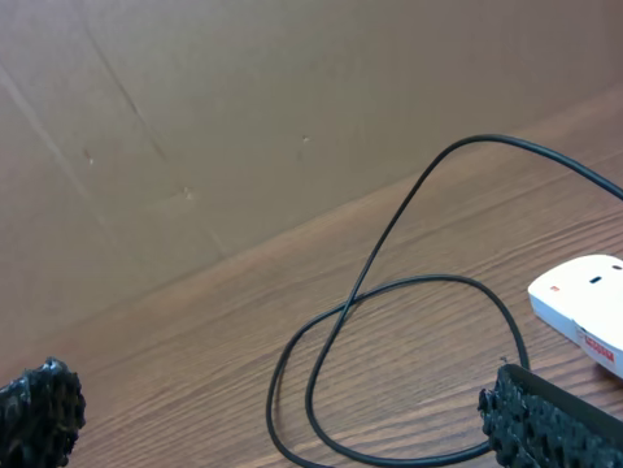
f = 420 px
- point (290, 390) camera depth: 14.2 inches.
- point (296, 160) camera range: 23.9 inches.
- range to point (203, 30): 20.9 inches.
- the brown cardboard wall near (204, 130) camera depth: 23.0 inches.
